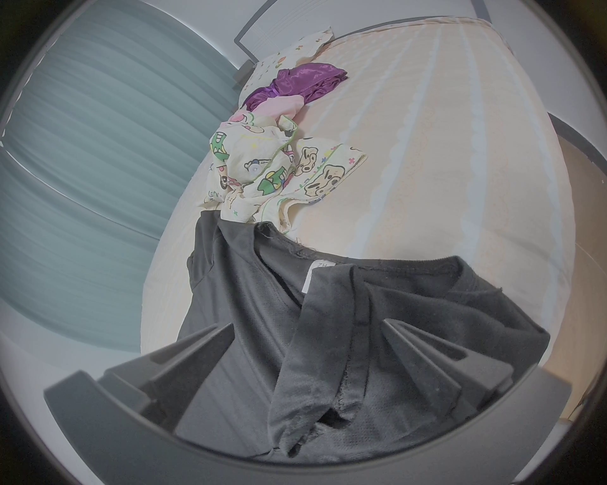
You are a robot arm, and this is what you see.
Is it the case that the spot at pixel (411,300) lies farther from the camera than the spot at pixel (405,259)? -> No.
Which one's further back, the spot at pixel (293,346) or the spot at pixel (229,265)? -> The spot at pixel (229,265).
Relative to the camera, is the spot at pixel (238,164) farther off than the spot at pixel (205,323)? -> No.
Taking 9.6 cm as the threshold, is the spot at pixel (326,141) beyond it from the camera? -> Yes.
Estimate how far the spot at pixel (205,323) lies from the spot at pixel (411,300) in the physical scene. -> 26.7 cm.
